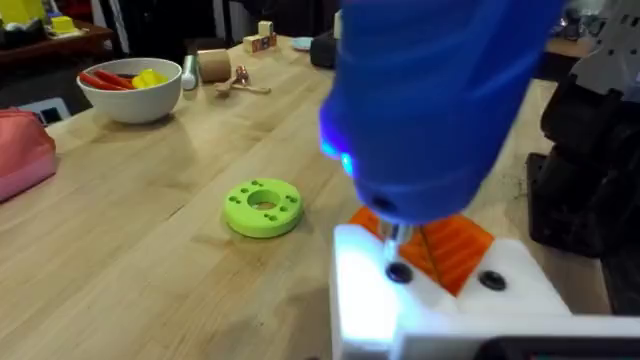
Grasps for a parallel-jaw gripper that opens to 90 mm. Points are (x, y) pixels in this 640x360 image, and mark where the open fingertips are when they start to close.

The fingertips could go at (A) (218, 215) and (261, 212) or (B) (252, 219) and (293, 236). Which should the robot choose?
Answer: A

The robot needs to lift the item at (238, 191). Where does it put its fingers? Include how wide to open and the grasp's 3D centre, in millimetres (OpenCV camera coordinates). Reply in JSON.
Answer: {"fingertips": [[220, 242], [267, 208]], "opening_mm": 71, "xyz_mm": [-80, 45, 403]}

